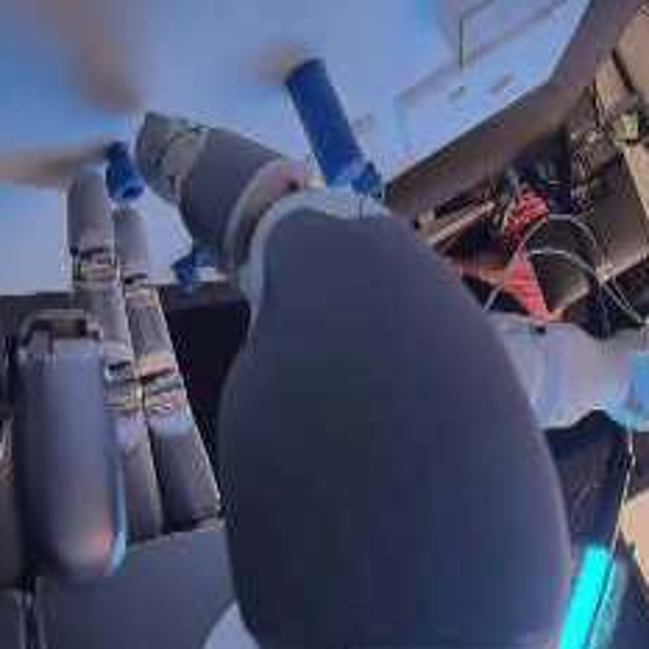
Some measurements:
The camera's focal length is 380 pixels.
### The spot at [483, 213] — depth?
Maybe 1.682 meters.

### How far is it from the spot at [84, 51] over to the spot at [34, 71]?
Straight line: 0.015 meters.

### Where in the image can you see a blue peg?
[324, 123]

